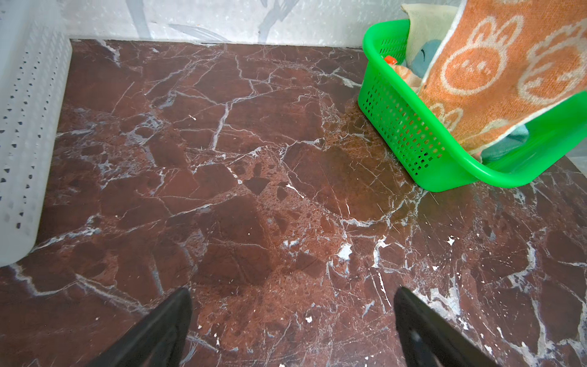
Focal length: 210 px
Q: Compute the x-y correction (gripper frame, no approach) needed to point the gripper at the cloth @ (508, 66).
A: Right by 23.7 centimeters and up by 9.3 centimeters.
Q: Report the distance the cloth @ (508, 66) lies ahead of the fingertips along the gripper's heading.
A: Roughly 18.7 centimeters.
